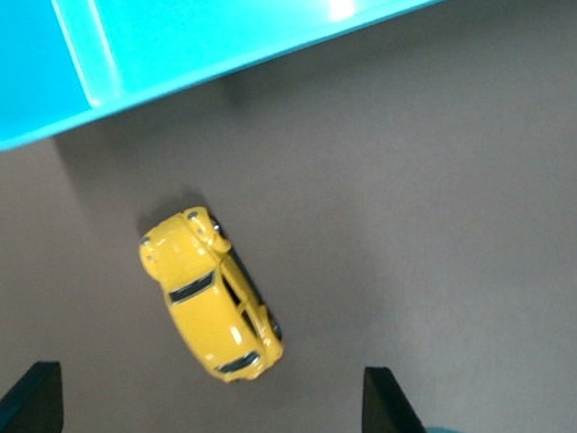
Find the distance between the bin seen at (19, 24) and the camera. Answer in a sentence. It's 24.8 cm away.
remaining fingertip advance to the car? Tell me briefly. Roughly 10.9 cm.
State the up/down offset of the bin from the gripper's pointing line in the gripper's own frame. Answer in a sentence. Jog 14.1 cm up.
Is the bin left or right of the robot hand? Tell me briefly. The bin? left.
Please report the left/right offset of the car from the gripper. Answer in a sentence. My estimate is 0.8 cm to the left.
